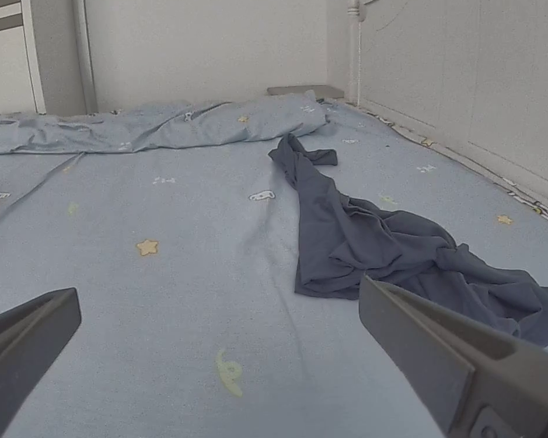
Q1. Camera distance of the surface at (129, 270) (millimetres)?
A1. It's 391 millimetres away.

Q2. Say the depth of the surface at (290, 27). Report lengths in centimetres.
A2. That's 163.0 centimetres.

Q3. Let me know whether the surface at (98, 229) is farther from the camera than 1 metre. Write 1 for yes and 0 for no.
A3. 0

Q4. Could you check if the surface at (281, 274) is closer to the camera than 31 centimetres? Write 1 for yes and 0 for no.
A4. 0

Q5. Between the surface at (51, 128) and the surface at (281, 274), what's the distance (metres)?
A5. Approximately 0.927 metres.

